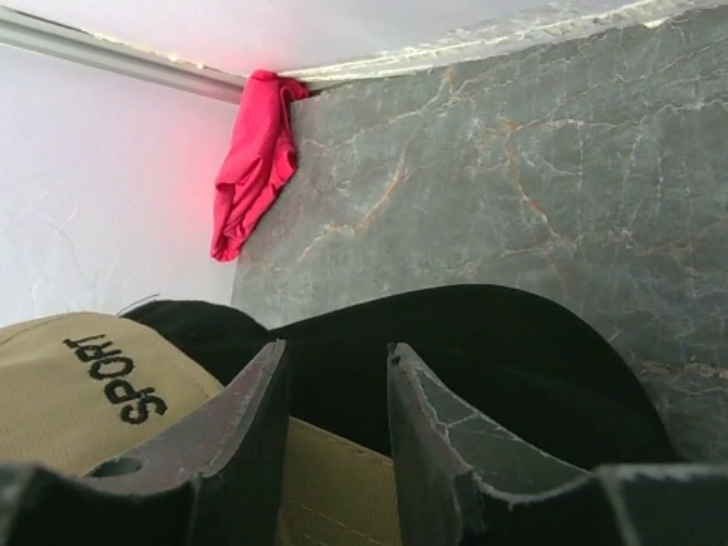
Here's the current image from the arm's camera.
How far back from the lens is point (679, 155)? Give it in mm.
Its depth is about 227mm.
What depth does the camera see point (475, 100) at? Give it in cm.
Somewhere near 34.1cm.
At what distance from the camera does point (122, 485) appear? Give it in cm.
Roughly 6.3cm from the viewpoint.
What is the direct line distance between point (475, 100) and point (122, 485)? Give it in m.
Around 0.317m, point to point.
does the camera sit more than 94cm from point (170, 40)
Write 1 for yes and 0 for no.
0
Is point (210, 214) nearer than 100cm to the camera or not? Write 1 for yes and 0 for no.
1
